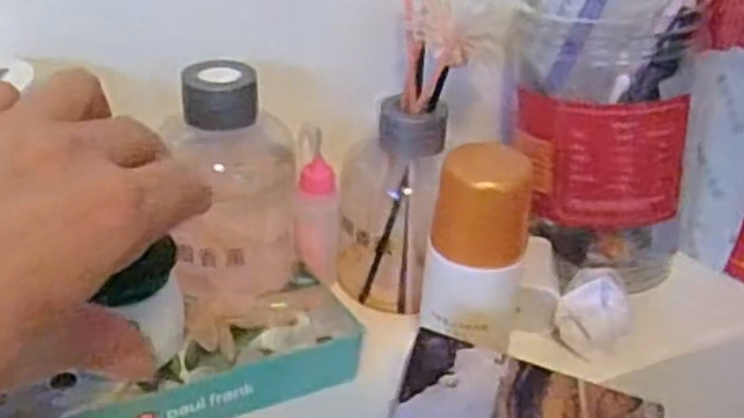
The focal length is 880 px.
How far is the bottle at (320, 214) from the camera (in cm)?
39.9
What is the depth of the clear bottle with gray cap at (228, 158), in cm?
36.3
